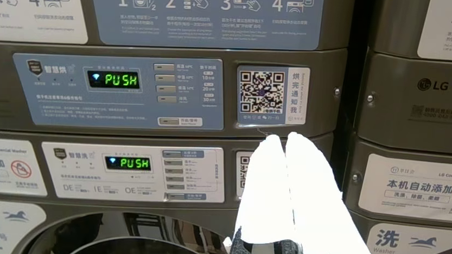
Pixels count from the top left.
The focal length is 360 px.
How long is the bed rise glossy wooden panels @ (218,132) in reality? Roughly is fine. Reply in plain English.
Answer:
I can't see the bed rise glossy wooden panels here.
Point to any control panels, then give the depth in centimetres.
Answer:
(118,91), 50 cm
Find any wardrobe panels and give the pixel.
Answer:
I can't tell, because I don't see any wardrobe panels.
